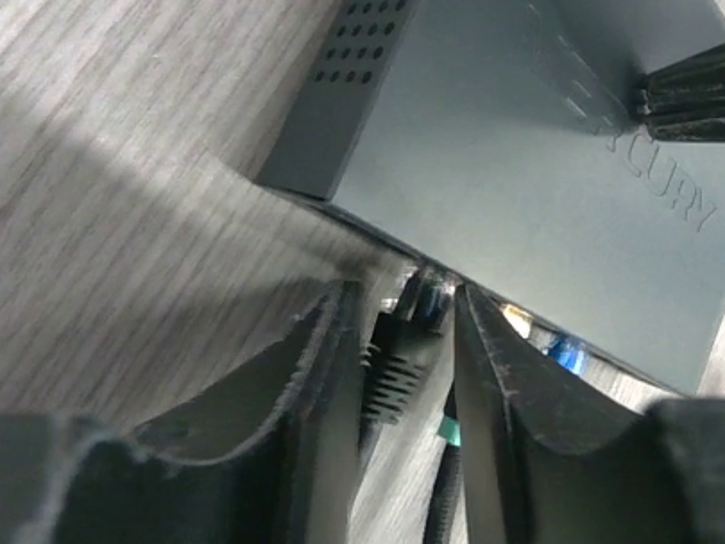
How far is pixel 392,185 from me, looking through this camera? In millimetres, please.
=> Close to 125 millimetres.
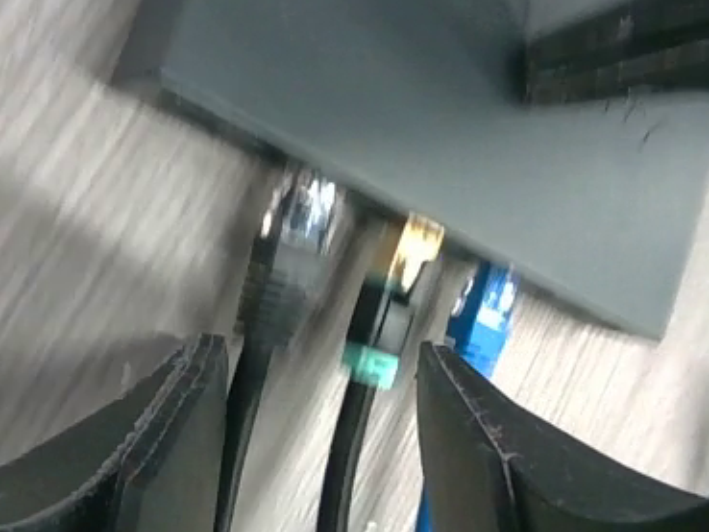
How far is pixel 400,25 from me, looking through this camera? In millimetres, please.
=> Close to 145 millimetres.
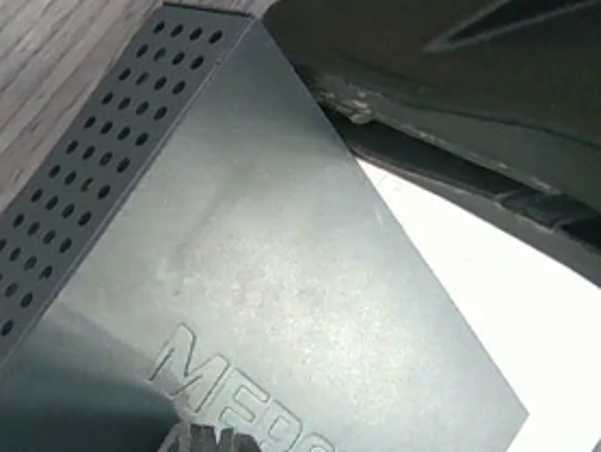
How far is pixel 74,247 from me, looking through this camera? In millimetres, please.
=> Close to 121 millimetres.
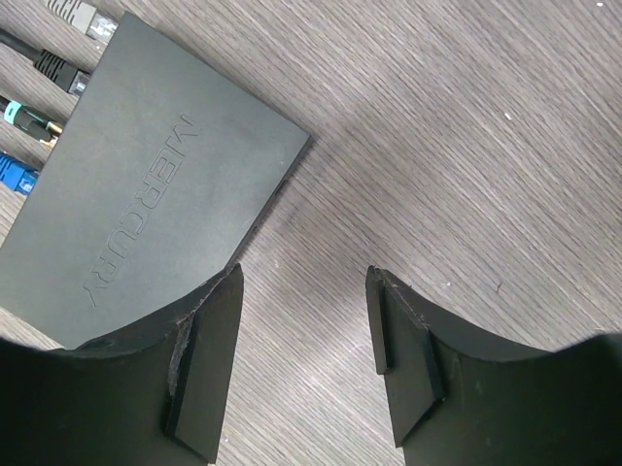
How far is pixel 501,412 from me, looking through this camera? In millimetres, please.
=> Close to 55 millimetres.
